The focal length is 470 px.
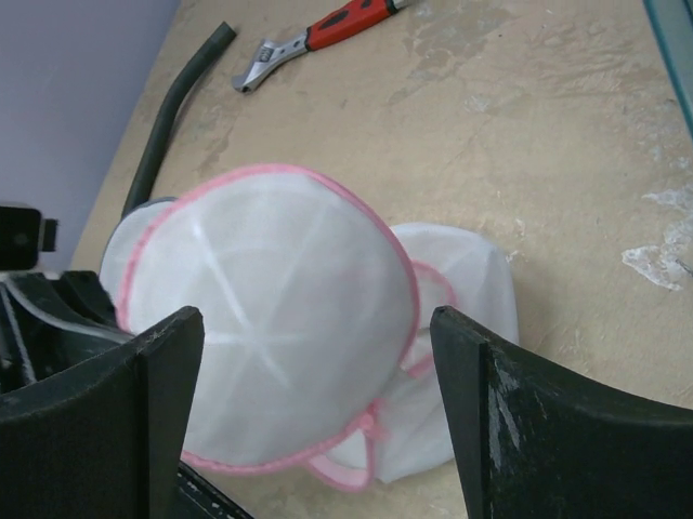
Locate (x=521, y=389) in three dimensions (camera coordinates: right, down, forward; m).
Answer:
(0.032, 0.024, 0.086)

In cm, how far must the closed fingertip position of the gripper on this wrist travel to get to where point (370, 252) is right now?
7.2

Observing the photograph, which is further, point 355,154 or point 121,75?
point 121,75

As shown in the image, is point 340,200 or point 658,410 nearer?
point 658,410

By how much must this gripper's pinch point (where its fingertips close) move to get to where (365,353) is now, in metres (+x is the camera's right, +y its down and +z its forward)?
(0.018, 0.027, 0.073)

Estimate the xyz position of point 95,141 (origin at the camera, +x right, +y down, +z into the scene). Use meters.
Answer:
(-0.419, -0.198, 0.762)

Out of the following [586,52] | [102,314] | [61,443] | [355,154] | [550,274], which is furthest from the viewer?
[355,154]

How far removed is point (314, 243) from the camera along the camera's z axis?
213 mm

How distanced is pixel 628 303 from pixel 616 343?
23 millimetres

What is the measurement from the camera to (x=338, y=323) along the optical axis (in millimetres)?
216

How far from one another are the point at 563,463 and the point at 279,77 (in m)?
0.533

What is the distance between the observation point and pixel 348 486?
310 mm

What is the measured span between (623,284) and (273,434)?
0.207m

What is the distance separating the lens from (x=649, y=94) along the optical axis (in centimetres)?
29.4

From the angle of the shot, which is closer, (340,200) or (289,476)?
(340,200)

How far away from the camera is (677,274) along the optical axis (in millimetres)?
255

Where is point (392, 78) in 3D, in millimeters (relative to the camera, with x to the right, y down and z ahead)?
(41, -164, 429)

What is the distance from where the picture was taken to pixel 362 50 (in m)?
0.468

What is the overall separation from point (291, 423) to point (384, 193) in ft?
0.725

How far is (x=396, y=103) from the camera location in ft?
1.363

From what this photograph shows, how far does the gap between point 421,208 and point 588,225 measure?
117 millimetres

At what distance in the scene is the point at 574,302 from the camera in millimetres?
280

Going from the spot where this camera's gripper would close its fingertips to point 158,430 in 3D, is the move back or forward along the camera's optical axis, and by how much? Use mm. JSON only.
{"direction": "back", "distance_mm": 43}

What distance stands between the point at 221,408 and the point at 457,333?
0.138 meters

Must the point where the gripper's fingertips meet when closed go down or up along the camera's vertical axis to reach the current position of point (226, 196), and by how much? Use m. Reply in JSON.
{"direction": "up", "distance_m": 0.048}

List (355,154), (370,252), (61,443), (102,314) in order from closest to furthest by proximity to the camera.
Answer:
(61,443), (370,252), (102,314), (355,154)

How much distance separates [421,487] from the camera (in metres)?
0.294
